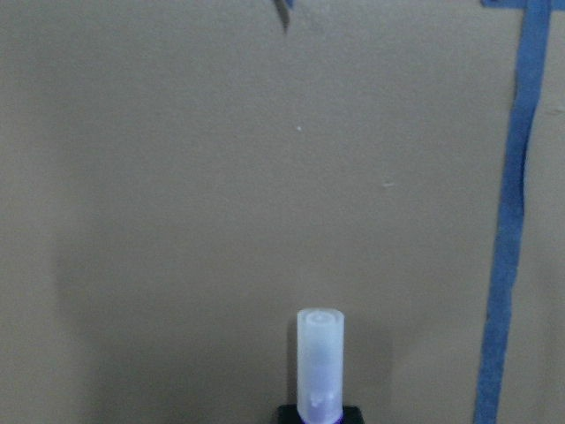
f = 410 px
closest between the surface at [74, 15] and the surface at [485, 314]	surface at [74, 15]
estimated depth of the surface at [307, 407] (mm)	148
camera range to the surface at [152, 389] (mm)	156
